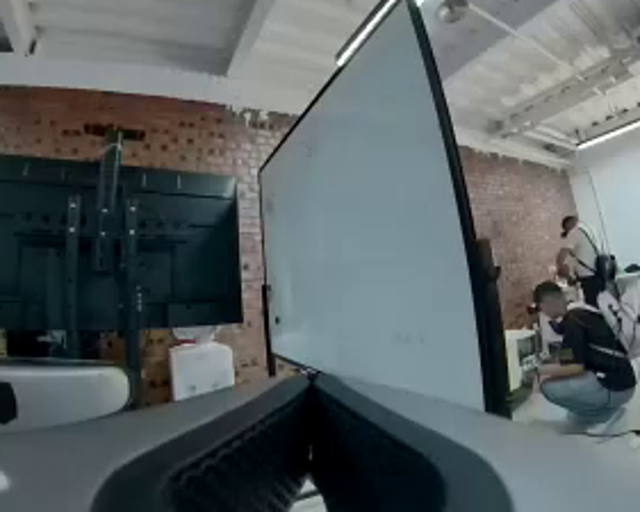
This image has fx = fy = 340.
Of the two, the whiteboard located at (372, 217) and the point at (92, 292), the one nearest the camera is the whiteboard located at (372, 217).
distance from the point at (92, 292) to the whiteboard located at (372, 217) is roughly 3.1 ft
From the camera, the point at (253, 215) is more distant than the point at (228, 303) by 2.2 ft.
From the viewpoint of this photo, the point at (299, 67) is 7.5 ft away.
